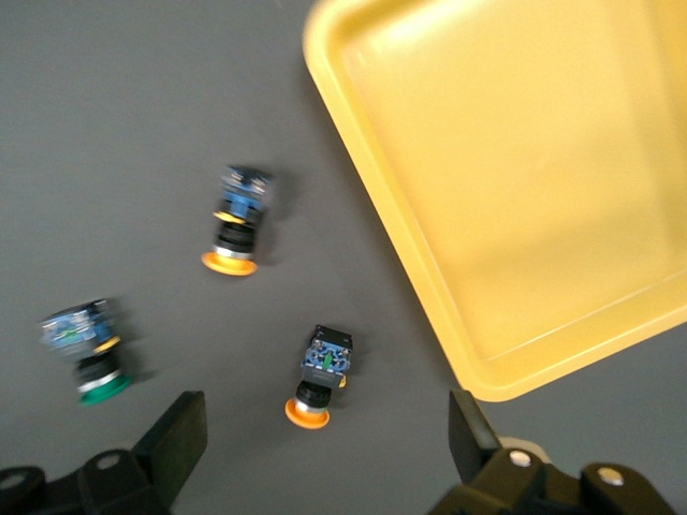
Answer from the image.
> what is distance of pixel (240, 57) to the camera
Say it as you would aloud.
Twelve inches
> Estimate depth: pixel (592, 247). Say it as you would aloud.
Fourteen inches
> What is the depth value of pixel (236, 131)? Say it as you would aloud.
Twelve inches
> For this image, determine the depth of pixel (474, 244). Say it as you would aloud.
Thirteen inches
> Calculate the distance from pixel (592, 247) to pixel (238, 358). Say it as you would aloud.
Twelve inches
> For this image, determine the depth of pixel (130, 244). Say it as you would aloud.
Thirteen inches
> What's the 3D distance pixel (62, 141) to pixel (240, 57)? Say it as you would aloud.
Six inches
